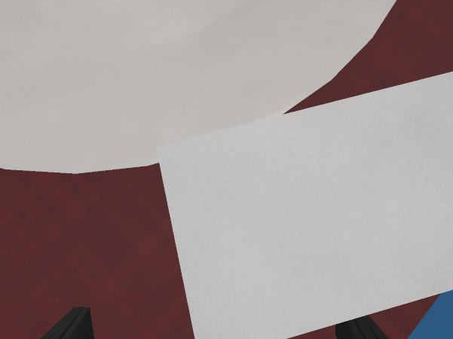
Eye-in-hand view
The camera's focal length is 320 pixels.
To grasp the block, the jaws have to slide right.
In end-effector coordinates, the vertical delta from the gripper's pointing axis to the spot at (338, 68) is 8.0 centimeters up.
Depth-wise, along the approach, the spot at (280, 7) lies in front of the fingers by 5.1 centimeters.
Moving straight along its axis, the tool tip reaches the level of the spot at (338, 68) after 2.5 centimeters.
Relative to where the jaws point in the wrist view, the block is 4.7 centimeters up.
